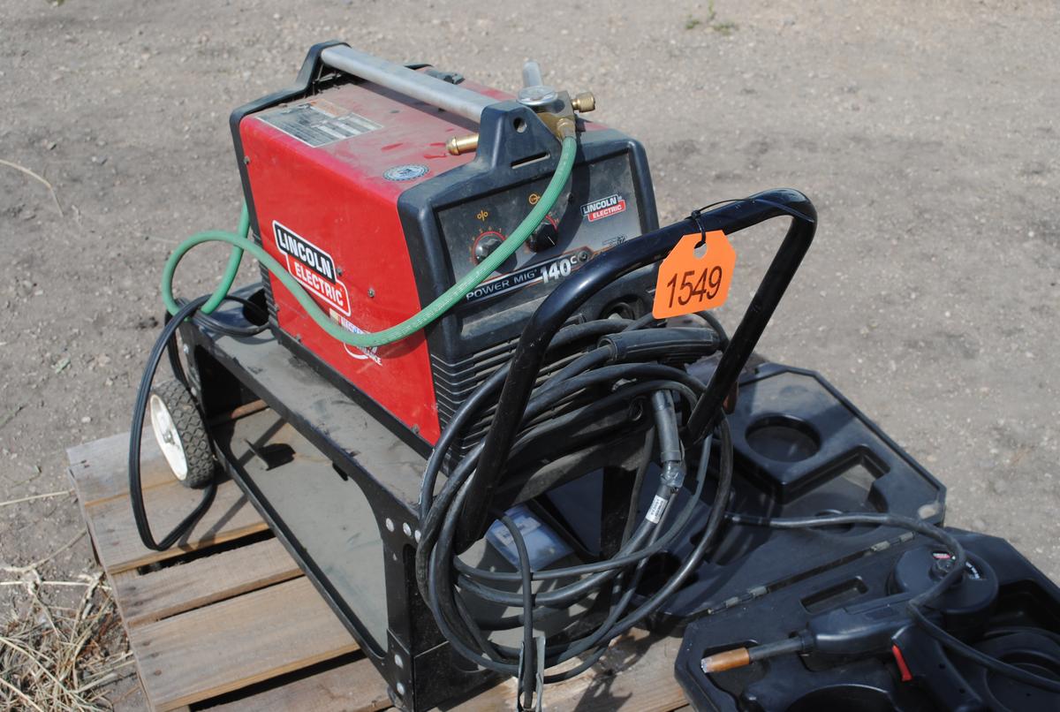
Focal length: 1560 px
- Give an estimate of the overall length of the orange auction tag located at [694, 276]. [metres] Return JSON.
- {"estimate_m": 0.09}
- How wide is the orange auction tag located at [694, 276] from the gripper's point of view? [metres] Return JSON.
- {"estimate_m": 0.06}
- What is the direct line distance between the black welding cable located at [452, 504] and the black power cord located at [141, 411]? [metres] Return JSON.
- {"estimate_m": 0.59}
